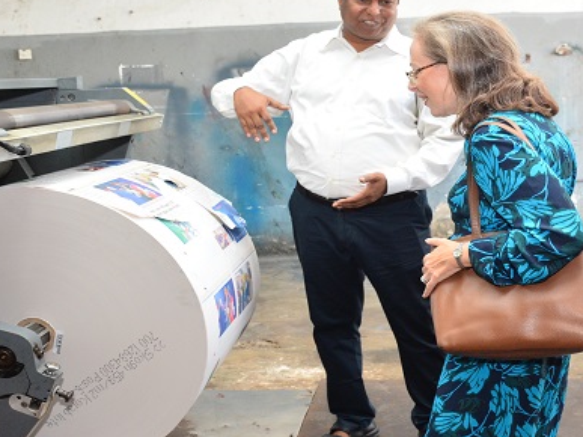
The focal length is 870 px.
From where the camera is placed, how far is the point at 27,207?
2.07 metres

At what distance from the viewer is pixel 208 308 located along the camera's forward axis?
214cm

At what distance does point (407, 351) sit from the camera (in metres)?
2.59

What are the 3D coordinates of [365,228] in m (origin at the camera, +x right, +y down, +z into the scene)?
(0.21, 0.03, 2.51)

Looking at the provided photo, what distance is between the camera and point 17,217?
6.84 ft

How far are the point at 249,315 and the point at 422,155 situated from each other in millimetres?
715

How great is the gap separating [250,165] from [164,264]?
3629 millimetres

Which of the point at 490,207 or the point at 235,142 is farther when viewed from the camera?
the point at 235,142

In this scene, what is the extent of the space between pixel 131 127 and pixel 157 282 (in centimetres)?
86

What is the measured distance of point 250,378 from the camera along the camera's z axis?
345 cm

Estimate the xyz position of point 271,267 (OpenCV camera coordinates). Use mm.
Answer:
(-125, 312, 5511)

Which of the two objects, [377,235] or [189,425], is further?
[189,425]

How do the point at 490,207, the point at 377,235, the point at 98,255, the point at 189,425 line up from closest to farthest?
the point at 490,207, the point at 98,255, the point at 377,235, the point at 189,425

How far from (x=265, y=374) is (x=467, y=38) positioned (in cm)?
213

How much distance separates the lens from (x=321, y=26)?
542 centimetres

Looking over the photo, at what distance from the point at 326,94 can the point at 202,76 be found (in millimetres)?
3150

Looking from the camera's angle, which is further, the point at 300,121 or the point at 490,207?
the point at 300,121

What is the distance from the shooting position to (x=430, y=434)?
1689 mm

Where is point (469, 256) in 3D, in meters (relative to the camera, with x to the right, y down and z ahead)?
(0.32, 0.07, 1.57)

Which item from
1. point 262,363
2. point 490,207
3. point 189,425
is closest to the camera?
point 490,207

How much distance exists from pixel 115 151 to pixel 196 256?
919mm

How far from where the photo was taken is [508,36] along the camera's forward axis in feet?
5.54

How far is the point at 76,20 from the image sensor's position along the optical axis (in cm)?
561
